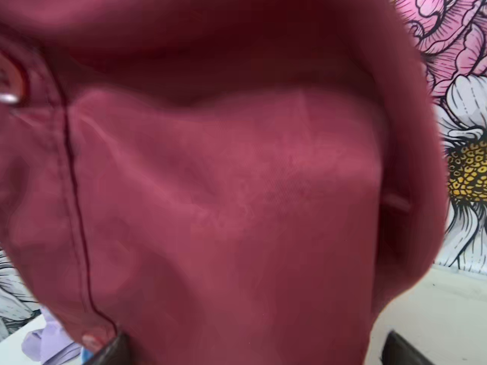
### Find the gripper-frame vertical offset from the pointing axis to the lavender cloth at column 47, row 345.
Down by 9.6 in

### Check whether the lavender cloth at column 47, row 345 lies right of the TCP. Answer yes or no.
No

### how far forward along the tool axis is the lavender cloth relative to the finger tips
7.0 in

